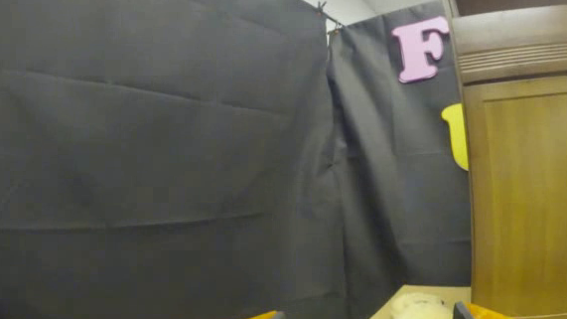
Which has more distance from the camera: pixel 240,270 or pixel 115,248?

pixel 240,270

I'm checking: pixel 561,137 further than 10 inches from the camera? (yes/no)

Yes

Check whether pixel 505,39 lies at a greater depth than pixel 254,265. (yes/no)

No

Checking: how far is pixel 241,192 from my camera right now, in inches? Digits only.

43.3

